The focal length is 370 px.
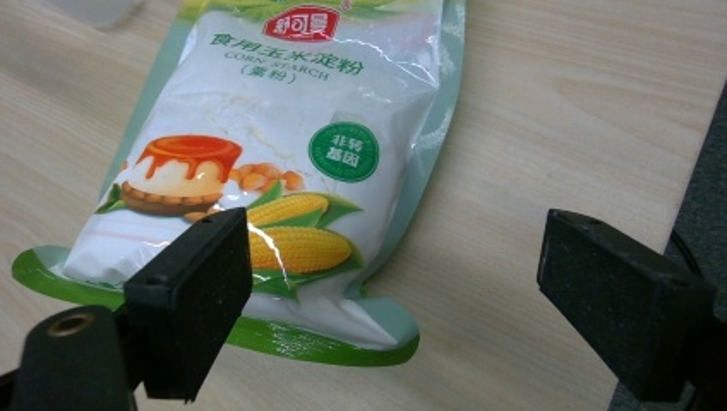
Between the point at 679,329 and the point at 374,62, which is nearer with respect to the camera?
the point at 679,329

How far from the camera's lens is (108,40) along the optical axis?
236 millimetres

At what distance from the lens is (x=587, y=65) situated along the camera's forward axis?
16.0 cm

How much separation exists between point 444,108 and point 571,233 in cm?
8.1

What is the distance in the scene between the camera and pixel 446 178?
0.525 ft

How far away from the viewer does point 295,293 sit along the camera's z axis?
0.365 feet

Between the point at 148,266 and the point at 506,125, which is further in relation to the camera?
the point at 506,125

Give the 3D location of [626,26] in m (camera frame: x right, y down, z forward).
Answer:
(0.115, -0.078, 0.161)

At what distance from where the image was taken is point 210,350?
7.2cm

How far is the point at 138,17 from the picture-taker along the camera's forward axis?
0.771 feet

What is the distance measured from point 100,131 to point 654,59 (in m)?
0.281

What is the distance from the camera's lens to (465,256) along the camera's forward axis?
149 mm

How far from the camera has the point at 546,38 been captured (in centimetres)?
16.7

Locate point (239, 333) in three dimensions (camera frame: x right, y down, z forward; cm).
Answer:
(-3.9, 4.1, 11.8)

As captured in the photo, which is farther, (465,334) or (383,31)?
(383,31)

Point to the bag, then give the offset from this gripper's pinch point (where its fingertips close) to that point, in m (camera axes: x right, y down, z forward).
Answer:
[283,161], offset (-0.035, -0.021, 0.012)

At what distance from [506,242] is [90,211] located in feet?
0.691
